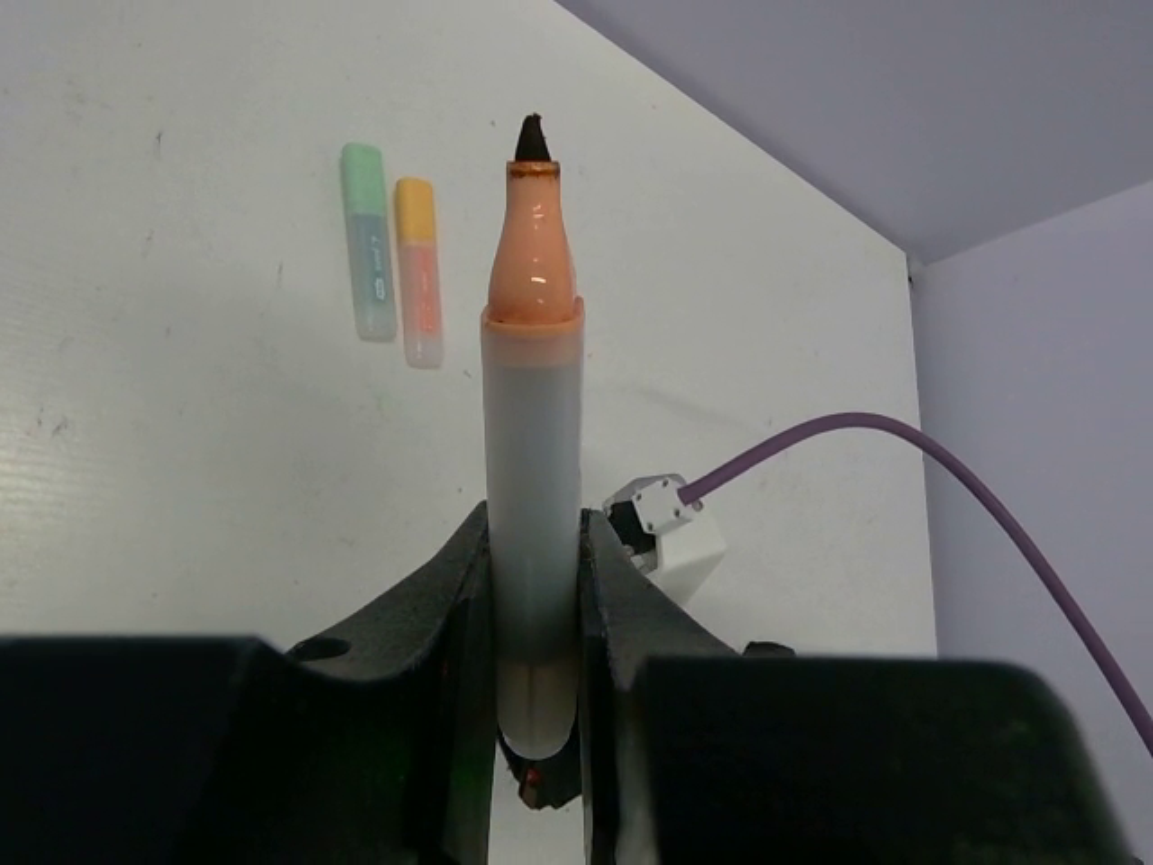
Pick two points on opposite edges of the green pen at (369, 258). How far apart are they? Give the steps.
Physical size ≈ 12.0 cm
Endpoints: (359, 144), (377, 341)
Apparent size = sqrt((377 - 359)^2 + (341 - 144)^2) = 198 px
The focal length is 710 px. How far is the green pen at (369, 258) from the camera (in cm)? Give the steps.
Distance from the camera = focal length * physical size / apparent size = 710 * 12.0 / 198 = 43.0 cm
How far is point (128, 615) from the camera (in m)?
0.322
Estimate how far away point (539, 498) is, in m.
0.103
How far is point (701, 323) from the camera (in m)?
0.615
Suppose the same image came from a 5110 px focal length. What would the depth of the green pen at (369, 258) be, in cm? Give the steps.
Distance from the camera = focal length * physical size / apparent size = 5110 * 12.0 / 198 = 309.7 cm
